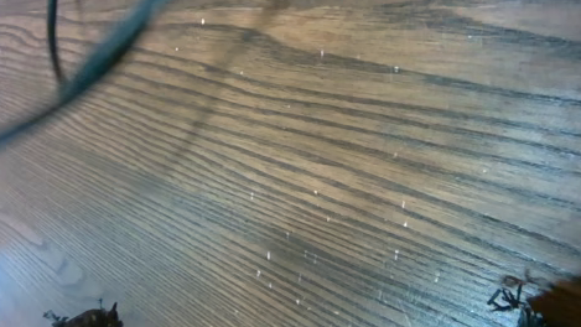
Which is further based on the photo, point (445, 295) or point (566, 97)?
point (445, 295)

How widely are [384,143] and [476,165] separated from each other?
0.025 m

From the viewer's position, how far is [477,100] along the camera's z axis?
9.0cm

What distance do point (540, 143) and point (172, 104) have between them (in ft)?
0.449

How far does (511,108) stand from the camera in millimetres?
85

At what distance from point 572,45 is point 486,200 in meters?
0.037

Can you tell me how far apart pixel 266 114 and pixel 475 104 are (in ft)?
0.222

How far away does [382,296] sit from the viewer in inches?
4.60

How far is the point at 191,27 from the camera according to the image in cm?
15.5

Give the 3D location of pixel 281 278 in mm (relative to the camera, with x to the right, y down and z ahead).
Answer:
(-3, 42, 145)

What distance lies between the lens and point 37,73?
0.264 m

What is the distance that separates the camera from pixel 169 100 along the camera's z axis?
0.173m

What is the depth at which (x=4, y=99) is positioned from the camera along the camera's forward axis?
317mm

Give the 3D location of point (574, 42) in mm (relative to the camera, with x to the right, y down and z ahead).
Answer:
(56, -24, 76)

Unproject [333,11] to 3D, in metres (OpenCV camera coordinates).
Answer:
(0.012, -0.042, 0.112)

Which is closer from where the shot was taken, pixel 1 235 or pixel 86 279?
pixel 86 279

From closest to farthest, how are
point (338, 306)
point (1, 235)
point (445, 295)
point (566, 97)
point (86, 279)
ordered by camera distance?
point (566, 97), point (445, 295), point (338, 306), point (86, 279), point (1, 235)

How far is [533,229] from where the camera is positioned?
0.086 metres

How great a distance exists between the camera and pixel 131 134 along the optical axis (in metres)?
0.199

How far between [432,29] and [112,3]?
0.153m

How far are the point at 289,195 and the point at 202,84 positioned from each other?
56mm

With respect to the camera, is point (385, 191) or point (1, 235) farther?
point (1, 235)

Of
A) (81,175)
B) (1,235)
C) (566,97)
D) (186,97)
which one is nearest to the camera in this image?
(566,97)
